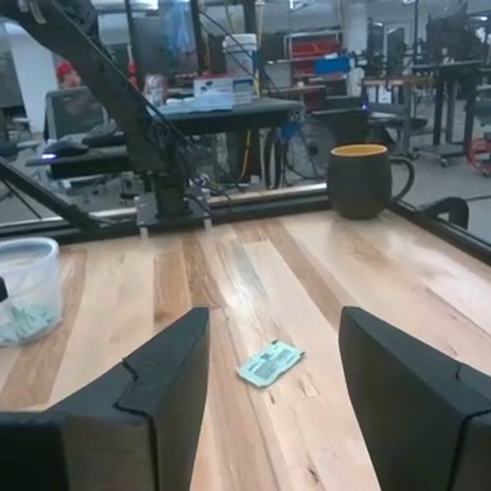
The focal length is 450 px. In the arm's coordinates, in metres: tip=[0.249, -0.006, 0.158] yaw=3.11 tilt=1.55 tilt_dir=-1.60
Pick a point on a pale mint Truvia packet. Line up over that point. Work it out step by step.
Pale mint Truvia packet: pixel (261, 370)
Where the gripper would land: below the image
Error right in the image ≈ 0.004 m
Error up in the image ≈ 0.224 m
Image right, in the arm's axes = (cos(yaw), sin(yaw)) = (cos(3.11), sin(3.11)) = (-1.000, 0.032)
Image up, in the arm's axes = (-sin(yaw), cos(yaw)) = (-0.032, -1.000)
Move = error right × image right + error up × image up = 0.004 × (-1.000, 0.032) + 0.224 × (-0.032, -1.000) = (-0.011, -0.224) m
Target = tip + move = (0.249, -0.006) + (-0.011, -0.224) = (0.238, -0.230) m
Distance to move = √((-0.011)² + (-0.224)²) = 0.224 m
Lined up before the move (within 0.02 m)? 0.224 ≥ 0.02, so no
